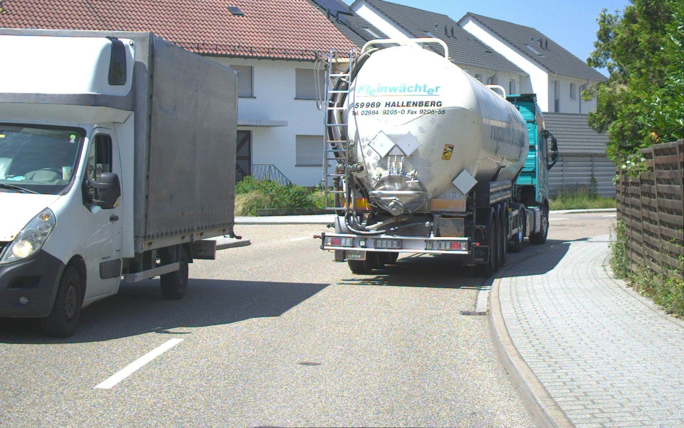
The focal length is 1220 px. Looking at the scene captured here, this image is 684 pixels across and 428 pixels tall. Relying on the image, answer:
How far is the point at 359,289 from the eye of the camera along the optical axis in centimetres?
1845

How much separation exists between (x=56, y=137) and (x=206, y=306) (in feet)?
11.0

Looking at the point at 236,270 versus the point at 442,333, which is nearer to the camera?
the point at 442,333

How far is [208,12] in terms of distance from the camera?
5013 cm

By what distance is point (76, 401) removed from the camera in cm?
869

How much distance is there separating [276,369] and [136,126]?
14.1ft

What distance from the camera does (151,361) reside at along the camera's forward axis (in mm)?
10637

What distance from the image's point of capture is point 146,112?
13.6 meters

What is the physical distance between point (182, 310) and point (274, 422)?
6831 mm

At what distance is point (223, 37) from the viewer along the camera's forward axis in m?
48.7

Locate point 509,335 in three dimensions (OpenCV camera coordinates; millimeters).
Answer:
(1718, 1261, 12375)

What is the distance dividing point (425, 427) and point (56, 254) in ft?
16.5

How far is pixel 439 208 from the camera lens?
1912 centimetres

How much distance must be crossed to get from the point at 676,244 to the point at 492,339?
2.60 m

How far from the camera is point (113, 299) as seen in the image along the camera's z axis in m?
13.0

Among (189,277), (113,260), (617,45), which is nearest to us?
(113,260)

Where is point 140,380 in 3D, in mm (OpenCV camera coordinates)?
(-1573, 1335, 9621)

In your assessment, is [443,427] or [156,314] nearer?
[443,427]

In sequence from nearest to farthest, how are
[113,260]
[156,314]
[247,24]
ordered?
[113,260]
[156,314]
[247,24]

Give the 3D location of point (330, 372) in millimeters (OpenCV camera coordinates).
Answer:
(-77, 1356, 10247)

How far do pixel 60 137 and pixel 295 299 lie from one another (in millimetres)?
4926

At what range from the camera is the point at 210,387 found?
9.43 metres

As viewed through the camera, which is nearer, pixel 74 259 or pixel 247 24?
pixel 74 259
